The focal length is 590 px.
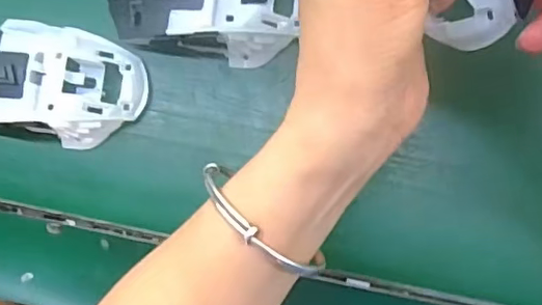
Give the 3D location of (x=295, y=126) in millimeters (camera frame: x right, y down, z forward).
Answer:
(9, -10, 228)

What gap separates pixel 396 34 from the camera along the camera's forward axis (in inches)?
8.02

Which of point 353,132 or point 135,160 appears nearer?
point 353,132

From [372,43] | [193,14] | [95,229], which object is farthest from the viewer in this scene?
[95,229]

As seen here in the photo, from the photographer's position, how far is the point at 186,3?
316 mm

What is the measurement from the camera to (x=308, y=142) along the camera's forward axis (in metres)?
0.223

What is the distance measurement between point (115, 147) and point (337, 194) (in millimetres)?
163

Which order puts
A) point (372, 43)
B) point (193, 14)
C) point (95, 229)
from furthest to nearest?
point (95, 229) > point (193, 14) > point (372, 43)

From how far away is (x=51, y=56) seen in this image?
1.066 ft

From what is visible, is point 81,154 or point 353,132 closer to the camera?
point 353,132

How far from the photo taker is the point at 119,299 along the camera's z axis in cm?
27.0

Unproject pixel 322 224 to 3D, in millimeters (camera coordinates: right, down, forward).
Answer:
(22, 31, 250)

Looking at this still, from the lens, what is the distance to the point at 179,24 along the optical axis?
1.040 ft

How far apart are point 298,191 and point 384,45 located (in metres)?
0.065

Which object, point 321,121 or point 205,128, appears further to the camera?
point 205,128

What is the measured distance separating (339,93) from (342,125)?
0.037 feet

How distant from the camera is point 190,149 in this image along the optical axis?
13.47 inches

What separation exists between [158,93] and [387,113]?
17.2 cm

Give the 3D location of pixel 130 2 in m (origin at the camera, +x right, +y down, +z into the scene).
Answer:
(-0.081, -0.086, 0.339)

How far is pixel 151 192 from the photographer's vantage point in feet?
1.133

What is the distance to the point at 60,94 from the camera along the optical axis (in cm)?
32.5

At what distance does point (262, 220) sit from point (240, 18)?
130 mm

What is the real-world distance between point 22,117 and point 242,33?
5.06 inches
